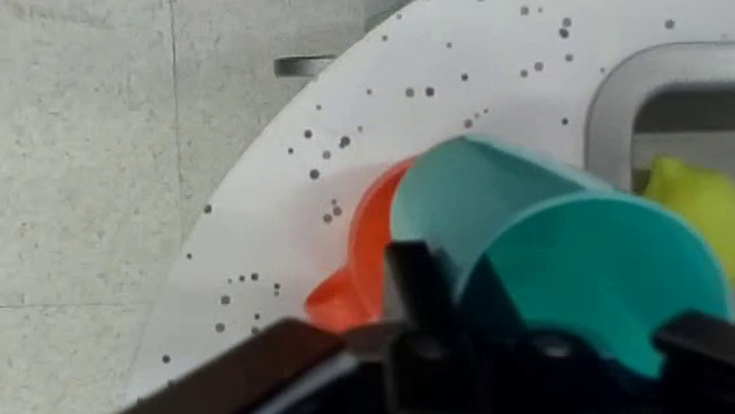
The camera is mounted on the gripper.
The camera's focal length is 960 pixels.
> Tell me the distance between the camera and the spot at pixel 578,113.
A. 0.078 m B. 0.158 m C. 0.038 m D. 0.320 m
D
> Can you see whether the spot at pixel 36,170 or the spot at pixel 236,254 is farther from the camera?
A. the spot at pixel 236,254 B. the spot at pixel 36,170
B
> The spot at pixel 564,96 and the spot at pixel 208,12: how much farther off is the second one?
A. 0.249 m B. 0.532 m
B
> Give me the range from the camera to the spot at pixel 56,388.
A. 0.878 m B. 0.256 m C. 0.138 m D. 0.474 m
A
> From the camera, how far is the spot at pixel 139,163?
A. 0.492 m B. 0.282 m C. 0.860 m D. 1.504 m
C
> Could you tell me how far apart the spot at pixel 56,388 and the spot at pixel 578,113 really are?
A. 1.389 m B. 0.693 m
B
